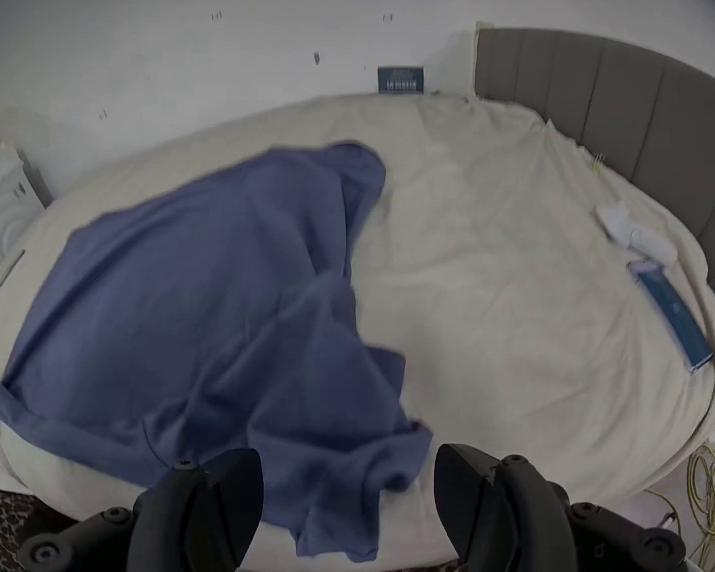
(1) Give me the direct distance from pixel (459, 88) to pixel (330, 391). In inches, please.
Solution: around 50.1 inches
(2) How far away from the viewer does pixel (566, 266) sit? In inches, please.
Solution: around 9.4 inches
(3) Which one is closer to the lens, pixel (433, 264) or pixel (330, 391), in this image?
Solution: pixel (330, 391)
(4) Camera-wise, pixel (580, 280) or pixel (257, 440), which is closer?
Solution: pixel (257, 440)
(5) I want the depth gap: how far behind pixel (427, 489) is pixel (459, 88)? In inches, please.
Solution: around 32.2 inches
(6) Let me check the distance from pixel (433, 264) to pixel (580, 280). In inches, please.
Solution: around 6.2 inches
